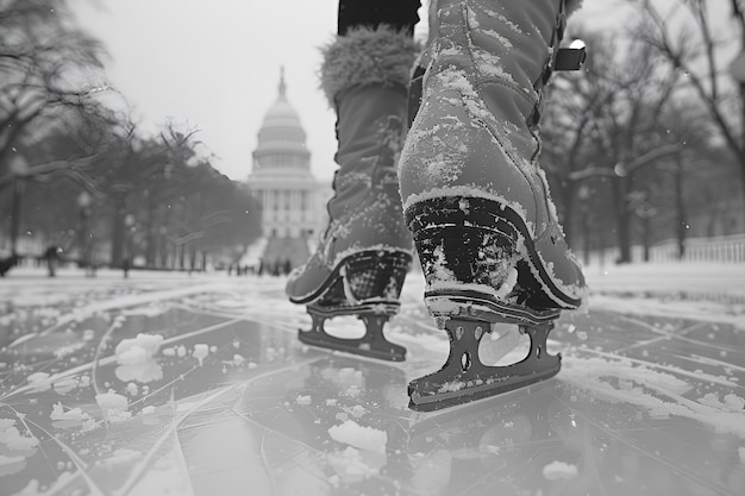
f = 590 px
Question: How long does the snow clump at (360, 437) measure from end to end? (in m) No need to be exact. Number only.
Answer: 0.05

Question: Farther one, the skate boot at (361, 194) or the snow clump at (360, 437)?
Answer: skate boot

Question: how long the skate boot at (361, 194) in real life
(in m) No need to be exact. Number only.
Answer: 0.42

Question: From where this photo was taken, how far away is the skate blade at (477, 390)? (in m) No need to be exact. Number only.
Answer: 0.54

